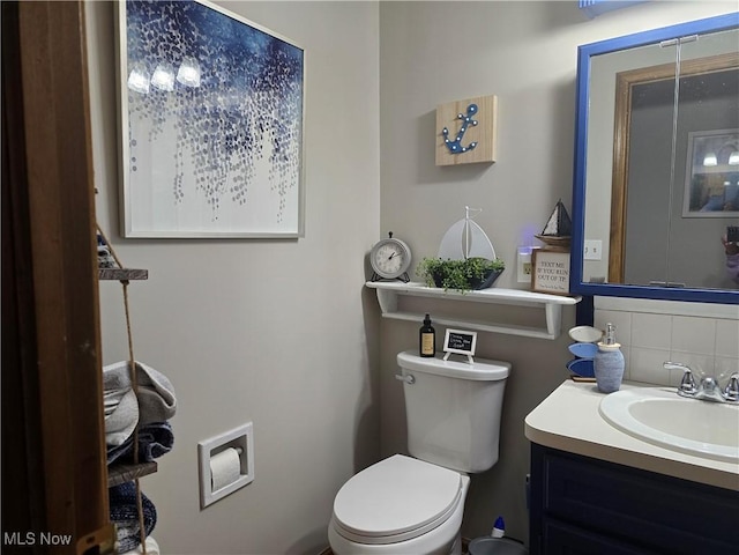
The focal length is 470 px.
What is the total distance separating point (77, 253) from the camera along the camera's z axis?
43cm

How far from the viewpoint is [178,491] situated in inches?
52.5

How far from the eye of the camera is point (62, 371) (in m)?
0.43

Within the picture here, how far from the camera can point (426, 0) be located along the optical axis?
6.19ft

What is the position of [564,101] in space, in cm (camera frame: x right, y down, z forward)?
(67, -61, 162)

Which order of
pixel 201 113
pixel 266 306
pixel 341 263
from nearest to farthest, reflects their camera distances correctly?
pixel 201 113, pixel 266 306, pixel 341 263

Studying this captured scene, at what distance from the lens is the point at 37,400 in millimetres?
418

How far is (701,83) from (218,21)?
1.41 meters

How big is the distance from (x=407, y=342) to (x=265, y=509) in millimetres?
855

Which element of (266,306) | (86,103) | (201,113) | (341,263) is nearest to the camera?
(86,103)

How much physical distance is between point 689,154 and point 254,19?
139 cm

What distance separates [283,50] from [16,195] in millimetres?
1335

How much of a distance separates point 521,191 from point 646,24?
2.03 ft

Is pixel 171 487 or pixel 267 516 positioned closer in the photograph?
pixel 171 487

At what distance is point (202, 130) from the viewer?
1.32m

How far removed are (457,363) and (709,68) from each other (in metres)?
1.20

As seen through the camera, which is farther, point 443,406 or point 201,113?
point 443,406

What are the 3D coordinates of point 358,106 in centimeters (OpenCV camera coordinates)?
(-5, -70, 193)

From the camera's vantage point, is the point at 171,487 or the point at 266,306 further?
the point at 266,306

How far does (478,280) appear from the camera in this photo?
5.68 feet

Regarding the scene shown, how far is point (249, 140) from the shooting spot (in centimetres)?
146

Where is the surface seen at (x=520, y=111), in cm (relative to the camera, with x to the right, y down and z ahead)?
(55, -60, 171)

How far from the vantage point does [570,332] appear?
1.57 m
